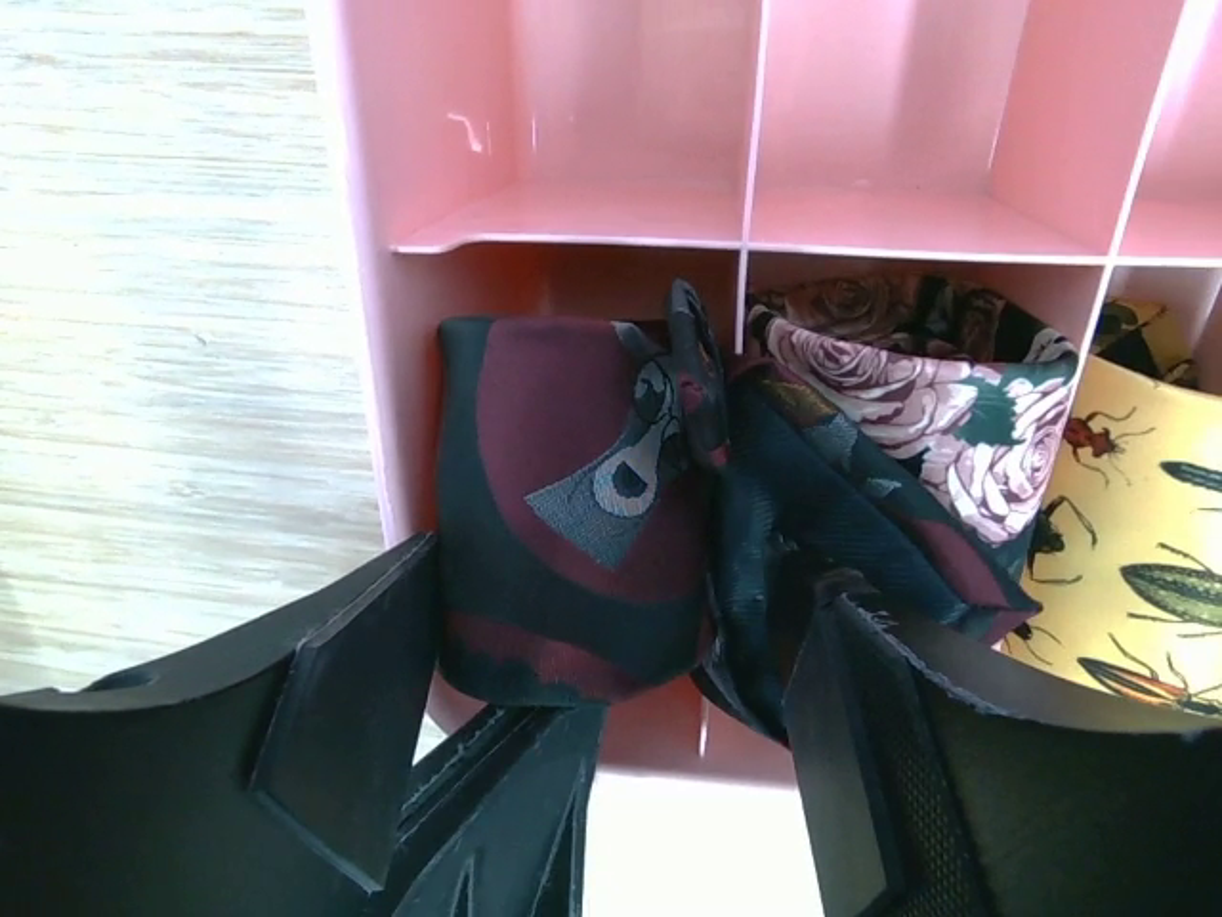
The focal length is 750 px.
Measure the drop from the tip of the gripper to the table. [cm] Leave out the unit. 7.6
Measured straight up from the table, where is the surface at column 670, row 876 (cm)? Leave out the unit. 0.0
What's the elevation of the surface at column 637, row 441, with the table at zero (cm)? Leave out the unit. 8.7
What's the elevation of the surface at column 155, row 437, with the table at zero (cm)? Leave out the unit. 0.0
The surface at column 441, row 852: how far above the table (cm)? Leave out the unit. 12.3
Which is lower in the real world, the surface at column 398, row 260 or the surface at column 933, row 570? surface at column 398, row 260
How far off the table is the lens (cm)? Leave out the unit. 19.7
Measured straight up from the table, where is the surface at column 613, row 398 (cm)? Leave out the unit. 8.4
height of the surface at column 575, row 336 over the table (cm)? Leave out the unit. 8.0
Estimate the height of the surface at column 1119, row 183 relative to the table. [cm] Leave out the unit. 6.3
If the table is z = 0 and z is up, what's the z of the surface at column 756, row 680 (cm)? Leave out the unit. 9.6
